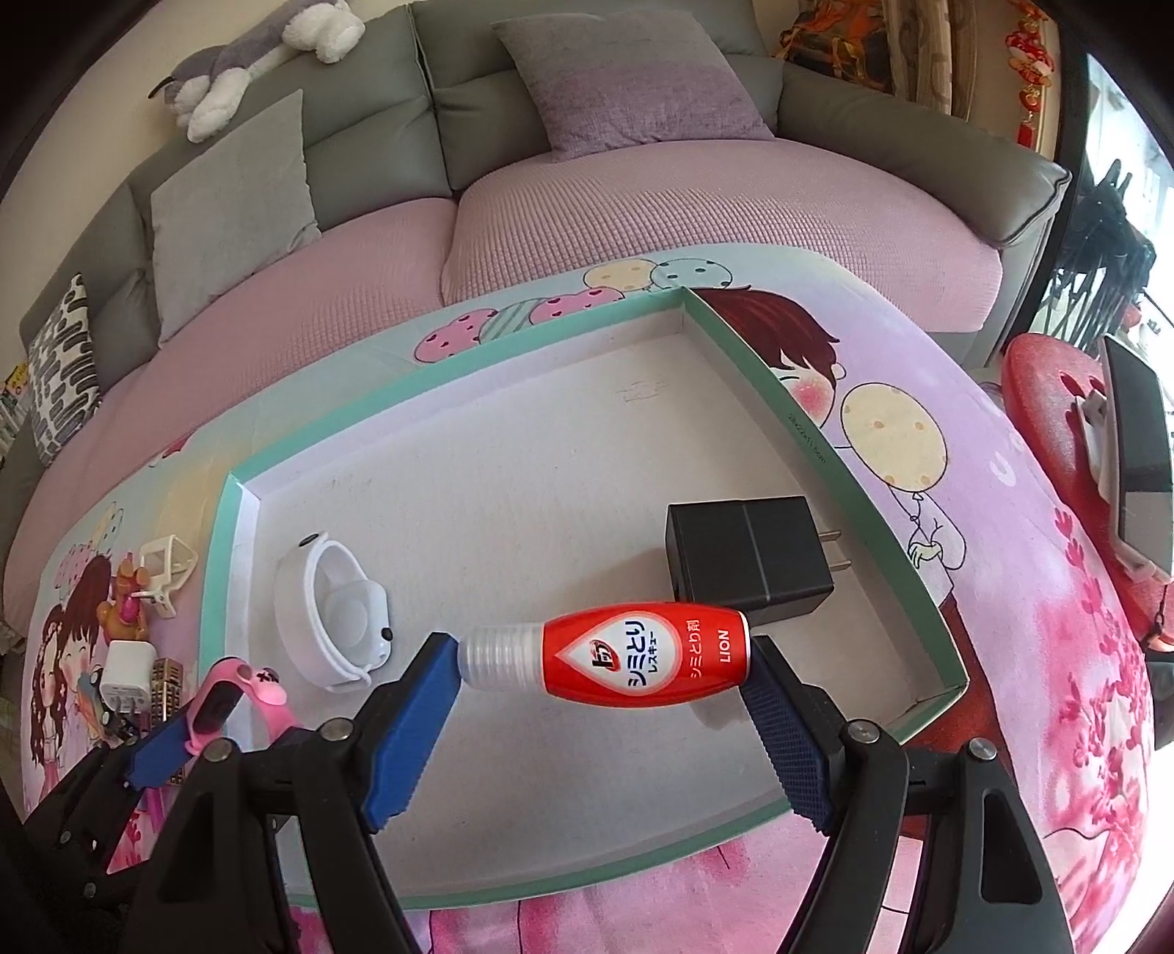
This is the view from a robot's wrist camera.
- breadth of the red bottle at (629, 654): 1 inch
